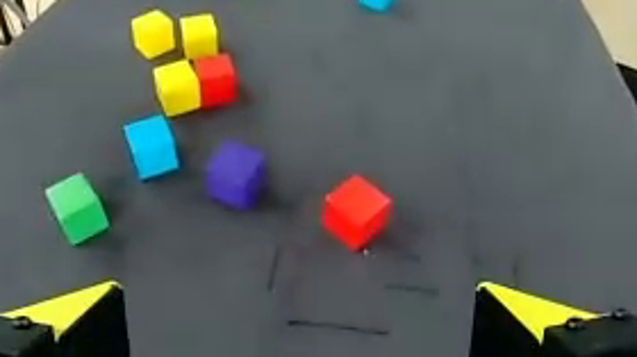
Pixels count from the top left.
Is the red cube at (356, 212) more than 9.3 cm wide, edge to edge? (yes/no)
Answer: no
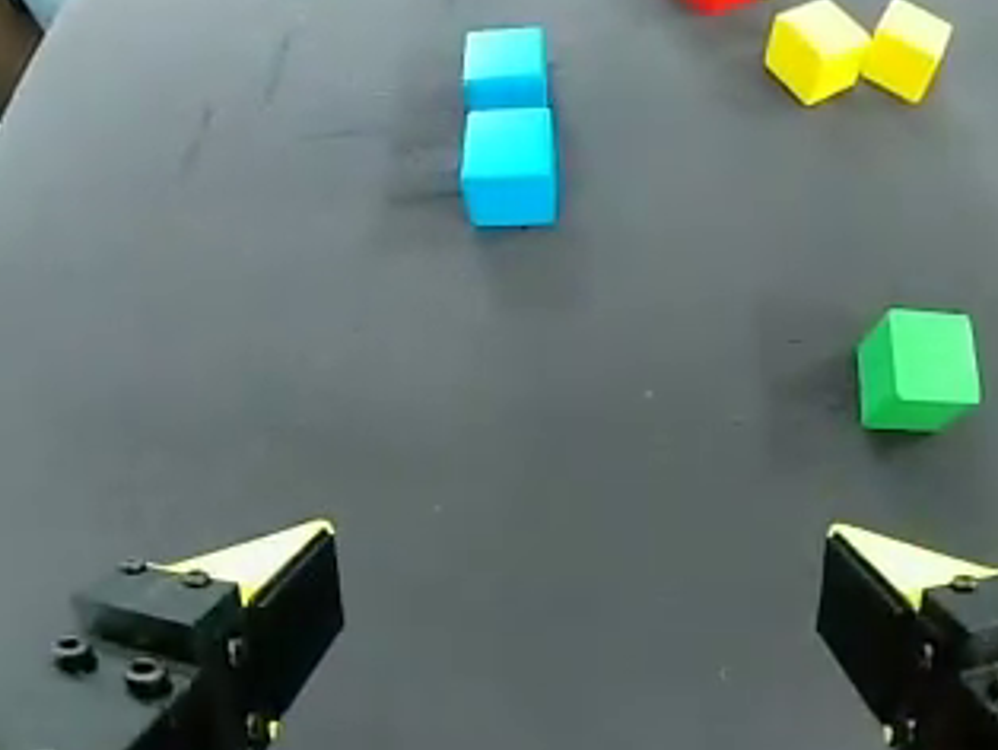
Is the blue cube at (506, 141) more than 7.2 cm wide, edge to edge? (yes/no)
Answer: no
